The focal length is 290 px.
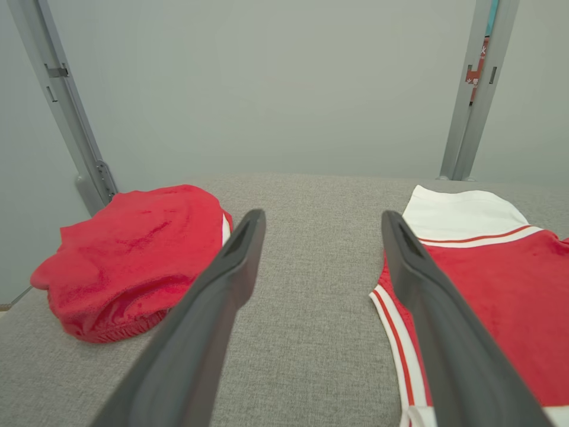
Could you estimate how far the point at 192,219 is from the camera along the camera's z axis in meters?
0.302

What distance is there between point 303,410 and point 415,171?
2.190 feet

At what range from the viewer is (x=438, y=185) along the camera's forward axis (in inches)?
15.70

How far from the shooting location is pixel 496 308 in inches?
8.35

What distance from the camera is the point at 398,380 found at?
18.2 centimetres

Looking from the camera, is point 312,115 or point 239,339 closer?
point 239,339

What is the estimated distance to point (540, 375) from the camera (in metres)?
0.170

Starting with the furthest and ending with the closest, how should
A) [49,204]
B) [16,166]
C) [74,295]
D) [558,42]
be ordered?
[49,204]
[16,166]
[558,42]
[74,295]

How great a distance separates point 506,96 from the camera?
579 mm

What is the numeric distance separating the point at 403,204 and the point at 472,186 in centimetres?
13.6

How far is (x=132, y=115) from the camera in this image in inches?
31.57

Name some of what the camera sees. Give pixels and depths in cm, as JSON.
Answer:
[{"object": "shirt", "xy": [558, 309], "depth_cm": 20.5}]

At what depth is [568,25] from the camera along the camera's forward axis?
48.5 cm

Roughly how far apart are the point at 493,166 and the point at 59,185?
1.063 metres

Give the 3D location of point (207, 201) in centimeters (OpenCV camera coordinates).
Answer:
(-8.3, -1.2, 32.4)

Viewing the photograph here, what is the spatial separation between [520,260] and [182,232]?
320mm

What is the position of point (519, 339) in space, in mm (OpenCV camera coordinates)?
(168, 91, 190)

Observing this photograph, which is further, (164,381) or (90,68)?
(90,68)
